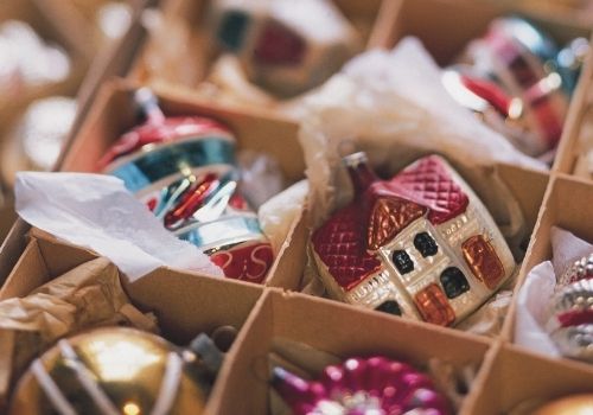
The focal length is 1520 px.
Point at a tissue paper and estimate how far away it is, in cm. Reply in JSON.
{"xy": [103, 222], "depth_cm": 48.1}
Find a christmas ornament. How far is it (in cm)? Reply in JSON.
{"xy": [413, 243], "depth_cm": 46.6}
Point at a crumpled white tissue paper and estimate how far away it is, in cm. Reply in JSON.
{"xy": [394, 121], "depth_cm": 51.8}
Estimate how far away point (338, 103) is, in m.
0.526
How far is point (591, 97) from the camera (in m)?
0.540
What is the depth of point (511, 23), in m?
0.563
